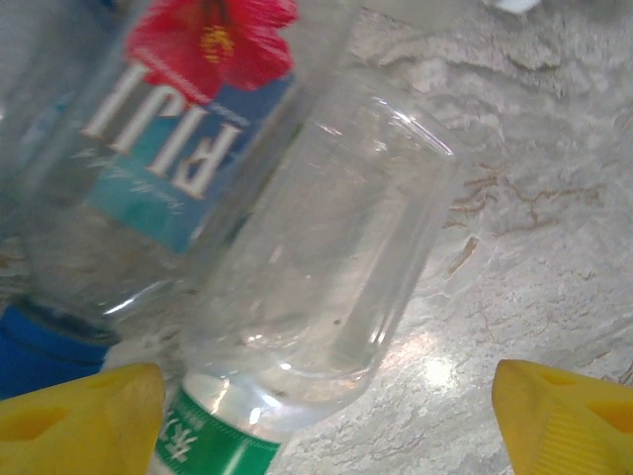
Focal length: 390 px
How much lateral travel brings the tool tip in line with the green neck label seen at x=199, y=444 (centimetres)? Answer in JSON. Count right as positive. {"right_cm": -3.5}
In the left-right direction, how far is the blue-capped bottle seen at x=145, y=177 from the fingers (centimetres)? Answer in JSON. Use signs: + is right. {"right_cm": -4.6}
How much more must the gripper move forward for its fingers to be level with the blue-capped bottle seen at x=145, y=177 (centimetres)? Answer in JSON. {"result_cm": 2.6}
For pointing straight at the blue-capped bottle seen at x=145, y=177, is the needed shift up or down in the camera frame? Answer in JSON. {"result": "up"}
